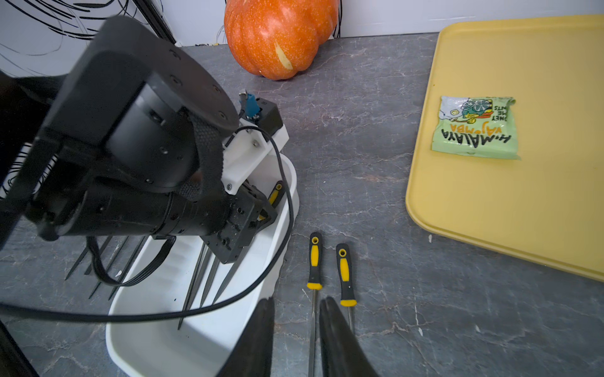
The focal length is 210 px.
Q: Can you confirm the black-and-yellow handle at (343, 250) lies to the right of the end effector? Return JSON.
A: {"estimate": true}
